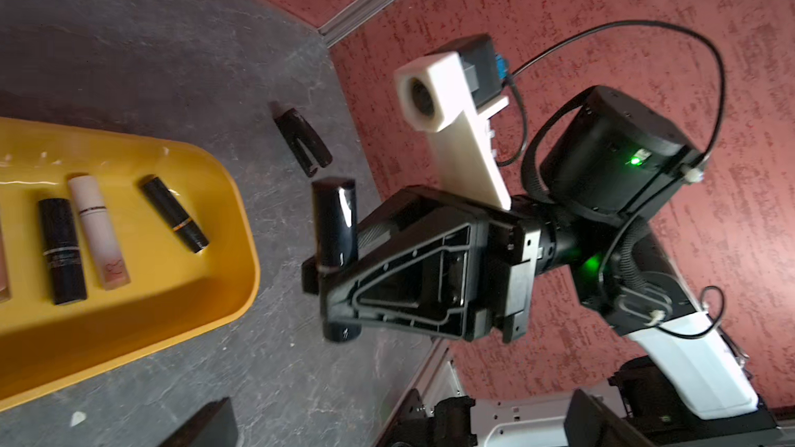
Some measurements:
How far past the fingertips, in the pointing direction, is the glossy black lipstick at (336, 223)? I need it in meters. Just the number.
0.08

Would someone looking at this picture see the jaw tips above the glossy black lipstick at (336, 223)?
no

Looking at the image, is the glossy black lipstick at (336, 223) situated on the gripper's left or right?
left

